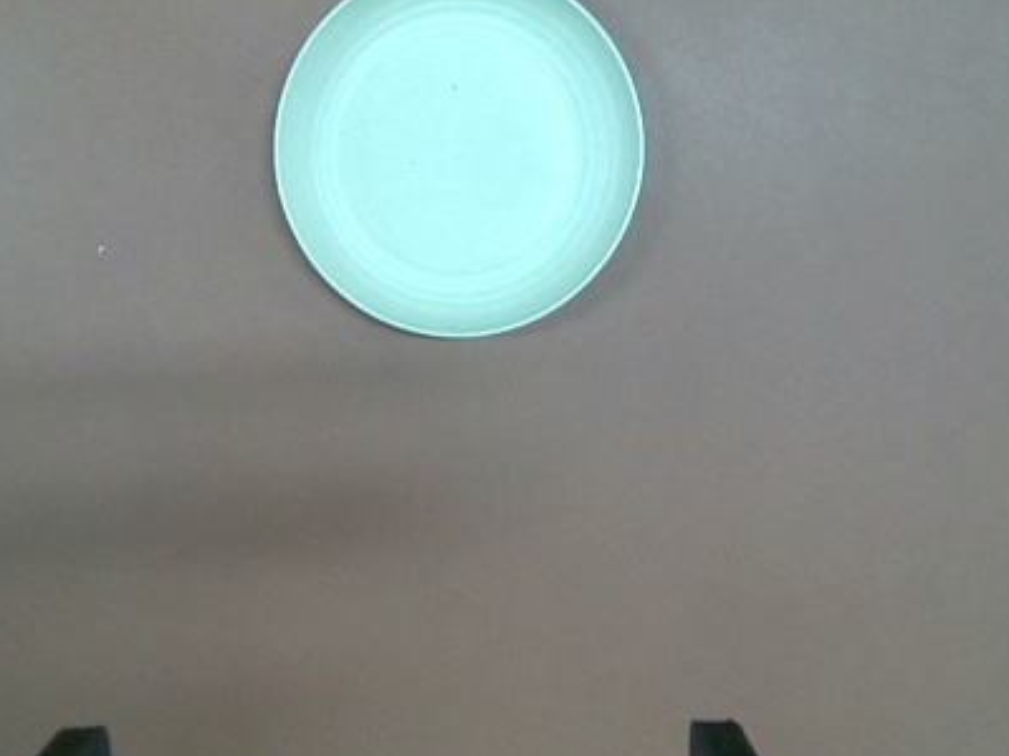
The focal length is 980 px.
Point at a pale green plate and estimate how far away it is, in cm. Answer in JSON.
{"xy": [456, 127], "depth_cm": 61.0}
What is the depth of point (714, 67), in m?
0.601
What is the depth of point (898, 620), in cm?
65.8
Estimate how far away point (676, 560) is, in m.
0.656
